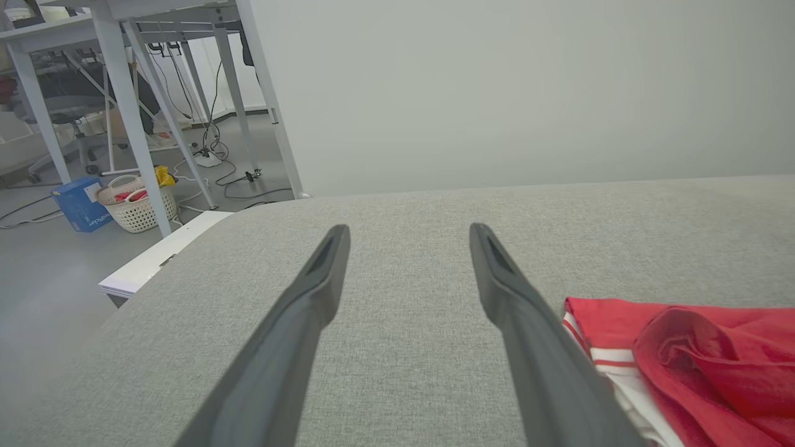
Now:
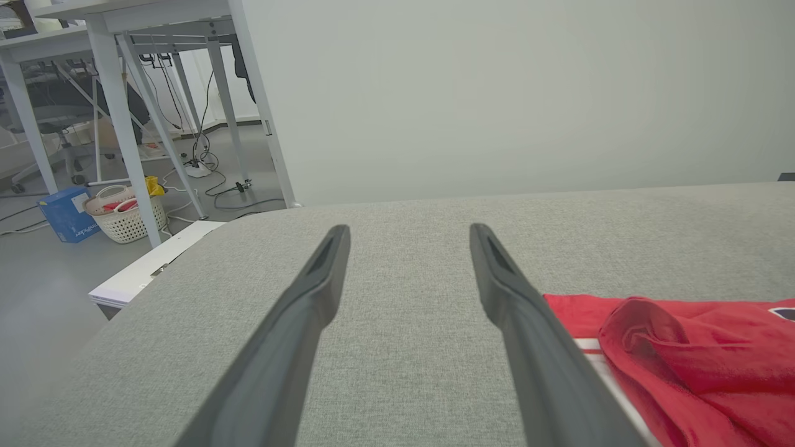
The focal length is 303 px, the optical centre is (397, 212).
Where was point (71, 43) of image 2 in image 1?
[79, 32]
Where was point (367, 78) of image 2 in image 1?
[376, 62]
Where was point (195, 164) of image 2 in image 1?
[205, 153]
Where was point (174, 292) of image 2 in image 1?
[176, 287]
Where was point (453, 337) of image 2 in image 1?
[467, 343]
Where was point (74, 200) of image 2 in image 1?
[87, 190]
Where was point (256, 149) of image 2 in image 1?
[265, 138]
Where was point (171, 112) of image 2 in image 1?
[181, 102]
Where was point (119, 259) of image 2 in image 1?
[131, 249]
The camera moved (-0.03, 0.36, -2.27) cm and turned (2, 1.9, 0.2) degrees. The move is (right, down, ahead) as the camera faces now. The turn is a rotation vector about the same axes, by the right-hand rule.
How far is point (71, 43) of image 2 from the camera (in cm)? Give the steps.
In image 1: (79, 32)
Lens distortion: too large to triangulate
Depth ≈ 85.5 cm
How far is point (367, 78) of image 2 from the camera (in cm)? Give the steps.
In image 1: (376, 62)
Lens distortion: small
Corrected for the turn = (376, 62) rotated by (-2, -1.9, -0.2) degrees = (366, 75)
Disparity in y = 75 - 78 = -3 px, too small to triangulate
Depth ≈ 61.9 cm
